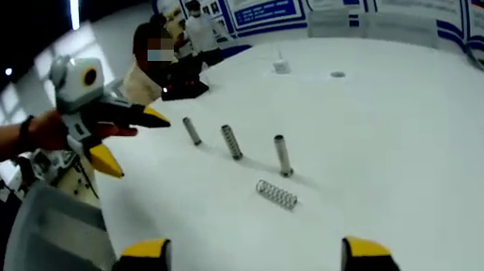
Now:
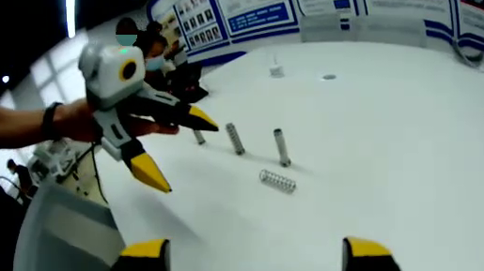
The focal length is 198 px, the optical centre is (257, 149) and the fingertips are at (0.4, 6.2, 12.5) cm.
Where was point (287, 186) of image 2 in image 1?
[287, 200]
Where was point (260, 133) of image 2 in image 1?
[261, 136]
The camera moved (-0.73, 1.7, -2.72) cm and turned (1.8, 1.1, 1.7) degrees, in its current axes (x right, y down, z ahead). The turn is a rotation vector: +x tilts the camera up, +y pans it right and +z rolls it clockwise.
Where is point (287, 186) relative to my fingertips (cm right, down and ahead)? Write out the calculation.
Same point in image 1: (287, 200)
Lens distortion: small
Corrected for the turn = (287, 200) rotated by (-1.8, -1.1, -1.7) degrees = (285, 206)
Disparity in y = 206 - 186 = 20 px
Pixels from centre = 206 - 149 = 57 px
Depth = (focal length * move down - pixels from centre * move ahead) / disparity = (198 * 1.7 - 57 * (-2.72)) / 20 = (336.6 - (-155.04)) / 20 = 491.64 / 20 = 24.6 cm
Right of the camera = (x - centre x) * depth / focal length = (287 - 257) * 24.6 / 198 = 3.7 cm
Down from the camera = (y - centre y) * depth / focal length = (186 - 149) * 24.6 / 198 = 4.6 cm
From the fingertips = (right, down, depth) - fingertips = (3.7, 4.6, 24.6) - (0.4, 6.2, 12.5) = (3.3, -1.6, 12.1) cm
Between the fingers? no
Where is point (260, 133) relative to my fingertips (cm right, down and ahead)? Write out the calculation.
Same point in image 1: (261, 136)
Lens distortion: small
Corrected for the turn = (261, 136) rotated by (-1.8, -1.1, -1.7) degrees = (257, 142)
Disparity in y = 142 - 133 = 9 px, too small to triangulate
Estimated depth ≈ 36.6 cm
Right of the camera ≈ 0.7 cm
Down from the camera ≈ -2.9 cm
From the fingertips = (right, down, depth) - fingertips = (0.7, -2.9, 36.6) - (0.4, 6.2, 12.5) = (0.3, -9.1, 24.1) cm
Between the fingers? no
